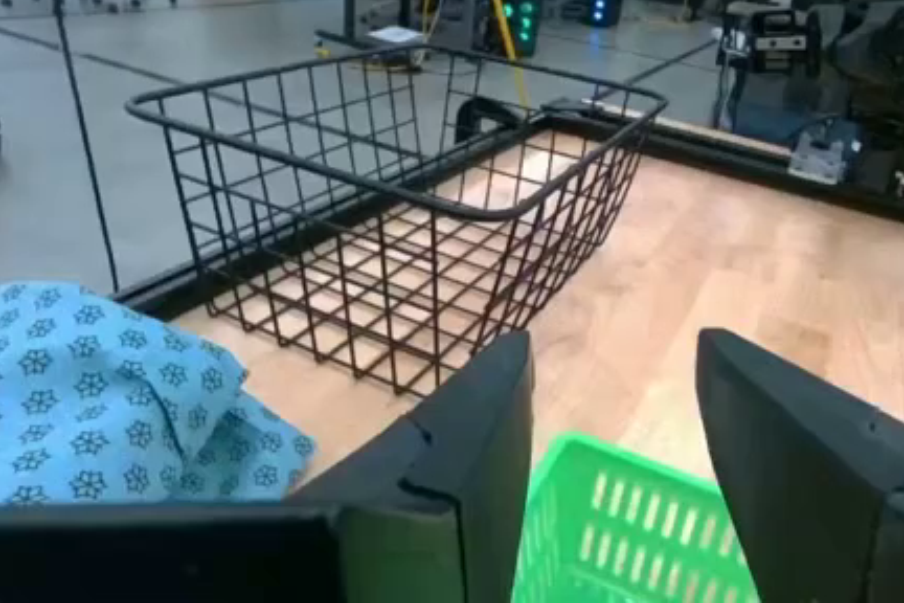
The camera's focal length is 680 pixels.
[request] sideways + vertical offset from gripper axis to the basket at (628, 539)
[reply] It's 1.8 cm right and 14.5 cm down.
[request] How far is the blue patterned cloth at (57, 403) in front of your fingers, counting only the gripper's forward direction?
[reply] Something like 9.8 cm.
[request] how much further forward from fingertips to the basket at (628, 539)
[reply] Close to 10.9 cm.
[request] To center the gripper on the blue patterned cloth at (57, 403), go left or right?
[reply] Should be left.
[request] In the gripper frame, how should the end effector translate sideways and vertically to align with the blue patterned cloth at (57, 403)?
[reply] Go 18.0 cm left and 7.7 cm down.
